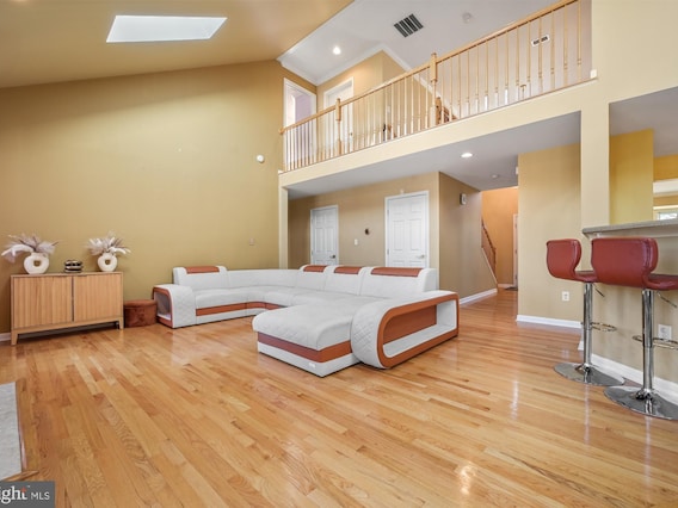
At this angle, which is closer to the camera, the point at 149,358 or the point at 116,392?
the point at 116,392

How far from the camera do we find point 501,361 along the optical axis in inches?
109

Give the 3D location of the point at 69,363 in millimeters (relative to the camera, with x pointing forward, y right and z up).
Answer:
(3062, -2646, -1080)

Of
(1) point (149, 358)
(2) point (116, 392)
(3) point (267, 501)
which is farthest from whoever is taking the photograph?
(1) point (149, 358)

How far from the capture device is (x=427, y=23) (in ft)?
18.1

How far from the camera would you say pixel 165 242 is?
17.5 feet

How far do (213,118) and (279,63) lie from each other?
2.33m

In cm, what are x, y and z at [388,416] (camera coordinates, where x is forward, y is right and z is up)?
(186, 32, -104)

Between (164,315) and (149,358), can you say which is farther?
(164,315)

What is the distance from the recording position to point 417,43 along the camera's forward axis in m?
6.17

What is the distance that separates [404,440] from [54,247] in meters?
5.04

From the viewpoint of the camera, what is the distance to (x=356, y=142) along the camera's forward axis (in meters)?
6.49

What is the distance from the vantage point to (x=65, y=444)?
170 centimetres

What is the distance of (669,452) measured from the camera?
1422mm

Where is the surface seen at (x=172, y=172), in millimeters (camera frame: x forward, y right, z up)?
(5410, -2940, 1458)

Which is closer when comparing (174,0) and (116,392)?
(116,392)

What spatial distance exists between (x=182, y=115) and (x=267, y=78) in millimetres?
2227

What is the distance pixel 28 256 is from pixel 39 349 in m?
1.31

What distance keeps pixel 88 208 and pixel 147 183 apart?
2.94ft

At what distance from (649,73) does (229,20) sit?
210 inches

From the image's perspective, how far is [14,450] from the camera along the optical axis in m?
1.67

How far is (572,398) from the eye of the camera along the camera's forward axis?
201 cm

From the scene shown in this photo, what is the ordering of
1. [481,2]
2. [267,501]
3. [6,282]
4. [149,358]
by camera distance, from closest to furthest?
[267,501]
[149,358]
[6,282]
[481,2]
